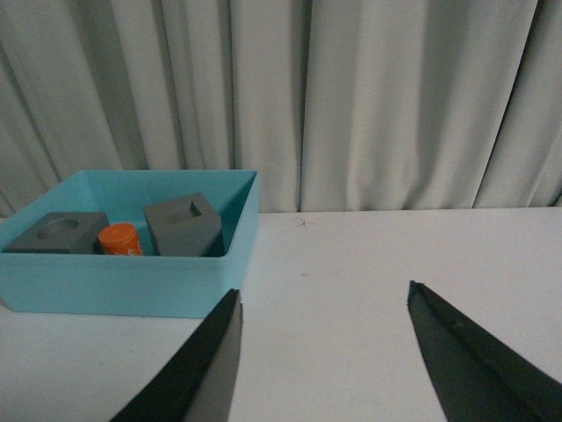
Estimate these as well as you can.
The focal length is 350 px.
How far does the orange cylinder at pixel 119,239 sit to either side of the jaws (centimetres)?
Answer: Left 22.0 centimetres.
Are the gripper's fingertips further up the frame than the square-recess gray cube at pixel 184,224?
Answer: No.
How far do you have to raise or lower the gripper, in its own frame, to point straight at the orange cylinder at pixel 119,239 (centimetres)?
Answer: Down 18.6 centimetres.
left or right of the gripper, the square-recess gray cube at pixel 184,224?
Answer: Left.
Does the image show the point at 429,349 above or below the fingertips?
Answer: Below.
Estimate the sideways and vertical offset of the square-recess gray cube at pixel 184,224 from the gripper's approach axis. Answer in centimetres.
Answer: Left 14.0 centimetres, then down 18.0 centimetres.
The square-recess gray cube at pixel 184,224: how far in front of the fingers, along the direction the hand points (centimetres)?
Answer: Roughly 32.9 centimetres.
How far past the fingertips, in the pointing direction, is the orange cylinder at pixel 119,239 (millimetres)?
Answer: Roughly 301 millimetres.
